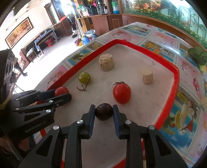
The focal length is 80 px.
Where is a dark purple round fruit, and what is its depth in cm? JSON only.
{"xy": [103, 113], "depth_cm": 10.6}
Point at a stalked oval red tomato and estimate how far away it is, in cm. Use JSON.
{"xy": [121, 93], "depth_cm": 11.8}
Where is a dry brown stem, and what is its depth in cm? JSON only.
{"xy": [83, 89], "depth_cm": 16.3}
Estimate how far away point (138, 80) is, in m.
0.150
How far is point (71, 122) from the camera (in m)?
0.130
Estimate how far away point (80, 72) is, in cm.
18.7
